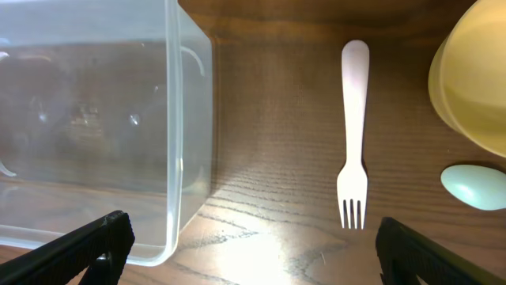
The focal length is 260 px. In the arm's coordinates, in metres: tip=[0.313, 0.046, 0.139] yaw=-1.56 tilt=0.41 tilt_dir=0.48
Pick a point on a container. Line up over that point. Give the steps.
Container: at (106, 66)
Going straight down, the gripper lands at: (282, 167)
Error right in the image ~ -0.187 m
Error up in the image ~ 0.101 m
Image right, in the arm's axes = (cos(yaw), sin(yaw)) = (cos(-1.56), sin(-1.56)) = (0.011, -1.000)
Image up, in the arm's axes = (-sin(yaw), cos(yaw)) = (1.000, 0.011)
Move = error right * image right + error up * image up = -0.187 * (0.011, -1.000) + 0.101 * (1.000, 0.011) = (0.099, 0.188) m
Goal = tip + move = (0.313, 0.046) + (0.099, 0.188) = (0.412, 0.234) m
Distance to move = sqrt(0.099**2 + 0.188**2) = 0.212 m
Lined up before the move (within 0.02 m)? 0.212 >= 0.02, so no
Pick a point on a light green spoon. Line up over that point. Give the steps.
Light green spoon: at (475, 183)
Going straight down, the gripper lands at: (282, 167)
Error right in the image ~ 0.156 m
Error up in the image ~ -0.007 m
Image right, in the arm's axes = (cos(yaw), sin(yaw)) = (cos(-1.56), sin(-1.56)) = (0.011, -1.000)
Image up, in the arm's axes = (-sin(yaw), cos(yaw)) = (1.000, 0.011)
Move = error right * image right + error up * image up = 0.156 * (0.011, -1.000) + (-0.007) * (1.000, 0.011) = (-0.005, -0.156) m
Goal = tip + move = (0.313, 0.046) + (-0.005, -0.156) = (0.308, -0.110) m
Distance to move = sqrt((-0.005)**2 + (-0.156)**2) = 0.156 m
Lined up before the move (within 0.02 m)? 0.156 >= 0.02, so no
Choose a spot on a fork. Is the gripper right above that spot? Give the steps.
Fork: at (352, 177)
Going straight down, the gripper lands at: (282, 167)
Error right in the image ~ 0.062 m
Error up in the image ~ -0.007 m
Image right, in the arm's axes = (cos(yaw), sin(yaw)) = (cos(-1.56), sin(-1.56)) = (0.011, -1.000)
Image up, in the arm's axes = (-sin(yaw), cos(yaw)) = (1.000, 0.011)
Move = error right * image right + error up * image up = 0.062 * (0.011, -1.000) + (-0.007) * (1.000, 0.011) = (-0.006, -0.062) m
Goal = tip + move = (0.313, 0.046) + (-0.006, -0.062) = (0.307, -0.016) m
Distance to move = sqrt((-0.006)**2 + (-0.062)**2) = 0.062 m
Lined up (within 0.02 m)? 0.062 >= 0.02, so no
